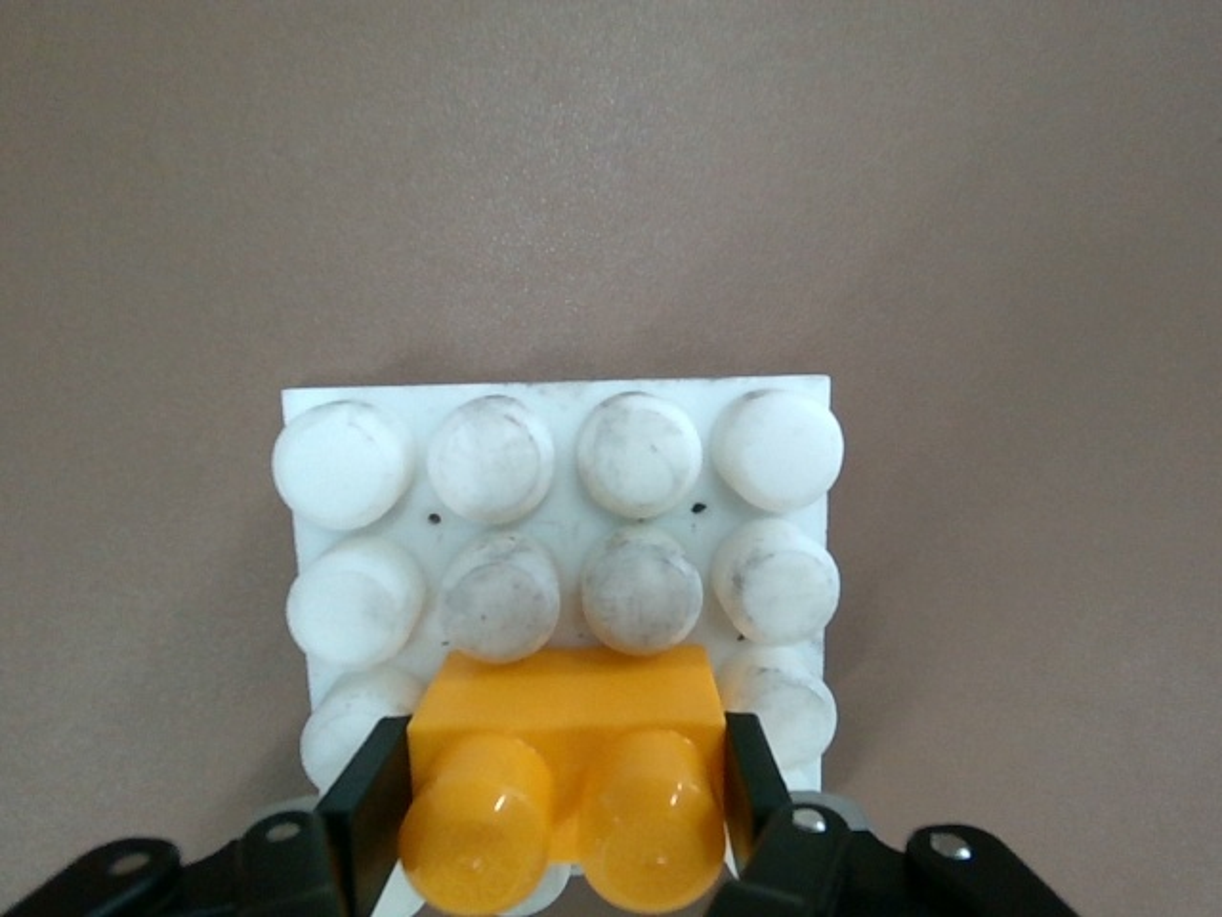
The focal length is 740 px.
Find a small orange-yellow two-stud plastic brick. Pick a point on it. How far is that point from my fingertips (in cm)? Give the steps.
Where the fingertips would meet: at (570, 746), depth: about 16.4 cm
Small orange-yellow two-stud plastic brick: at (562, 755), depth: about 13.9 cm
Forward = object depth - fingertip depth = 13.9 - 16.4 = -2.5 cm
Right of the fingertips: about 0.0 cm
Down from the fingertips: about -0.8 cm
Straight-line distance = sqrt(forward^2 + right^2 + down^2) = sqrt((-2.5)^2 + 0.0^2 + (-0.8)^2) = 2.6 cm
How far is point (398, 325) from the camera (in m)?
0.173
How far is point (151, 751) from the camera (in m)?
0.181
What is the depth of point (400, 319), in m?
0.173
